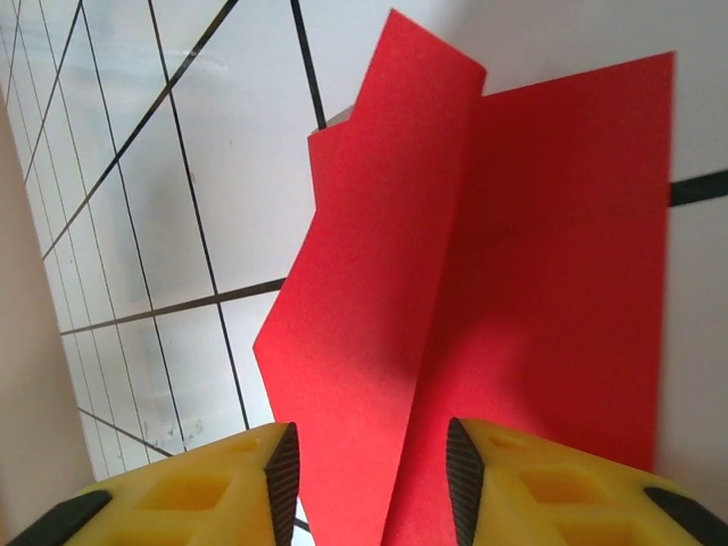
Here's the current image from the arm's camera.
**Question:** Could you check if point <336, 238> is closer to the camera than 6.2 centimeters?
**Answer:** No

